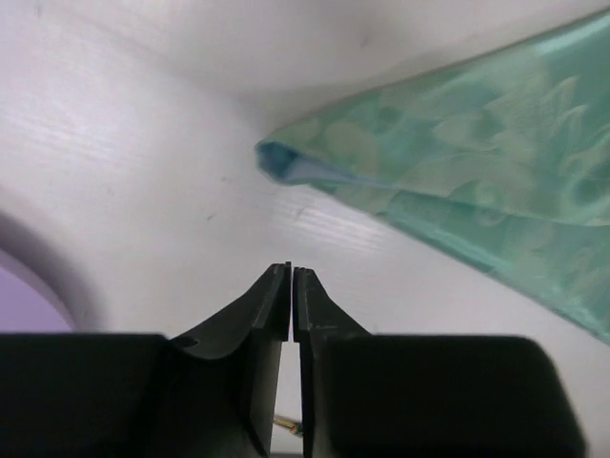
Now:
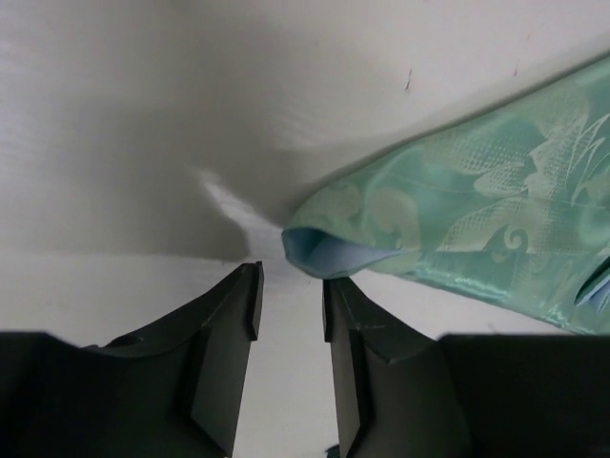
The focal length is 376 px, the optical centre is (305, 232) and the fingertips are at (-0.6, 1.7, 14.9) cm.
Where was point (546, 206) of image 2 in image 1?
[524, 169]
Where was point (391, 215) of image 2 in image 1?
[348, 144]
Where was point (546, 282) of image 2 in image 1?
[554, 263]
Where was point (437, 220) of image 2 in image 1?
[397, 159]
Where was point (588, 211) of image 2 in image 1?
[577, 181]
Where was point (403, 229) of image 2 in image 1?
[360, 158]
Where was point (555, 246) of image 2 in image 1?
[537, 212]
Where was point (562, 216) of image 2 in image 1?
[545, 182]
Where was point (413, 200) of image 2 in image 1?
[371, 137]
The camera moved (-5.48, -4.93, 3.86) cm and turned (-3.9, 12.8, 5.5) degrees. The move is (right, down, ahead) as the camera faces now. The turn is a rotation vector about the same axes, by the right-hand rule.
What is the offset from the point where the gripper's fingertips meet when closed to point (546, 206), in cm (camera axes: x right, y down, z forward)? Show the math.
In image 1: (524, 169)
Lens distortion: small
Without the rotation = (524, 169) rotated by (3.9, -12.8, -5.5) degrees = (418, 134)
Parallax in x = 418 - 546 = -128 px
Pixels from centre = 418 - 305 = 113 px
Depth = (focal length * move right - pixels from centre * move ahead) / parallax = (376 * (-5.48) - 113 * 3.86) / (-128) = (-2060.48 - 436.18) / (-128) = -2496.66 / (-128) = 19.5 cm
Right of the camera ≈ 12.7 cm
Down from the camera ≈ -1.4 cm
From the fingertips = (right, down, depth) - fingertips = (12.7, -1.4, 19.5) - (-0.6, 1.7, 14.9) = (13.3, -3.1, 4.6) cm
Would closing now pinch that exact spot? no
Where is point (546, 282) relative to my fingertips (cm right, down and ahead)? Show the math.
In image 1: (554, 263)
Lens distortion: small
Without the rotation = (554, 263) rotated by (3.9, -12.8, -5.5) degrees = (447, 218)
Parallax in x = 447 - 546 = -99 px
Pixels from centre = 447 - 305 = 142 px
Depth = (focal length * move right - pixels from centre * move ahead) / parallax = (376 * (-5.48) - 142 * 3.86) / (-99) = (-2060.48 - 548.12) / (-99) = -2608.6 / (-99) = 26.3 cm
Right of the camera ≈ 17.1 cm
Down from the camera ≈ 3.6 cm
From the fingertips = (right, down, depth) - fingertips = (17.1, 3.6, 26.3) - (-0.6, 1.7, 14.9) = (17.7, 1.9, 11.4) cm
Would closing now pinch that exact spot? no
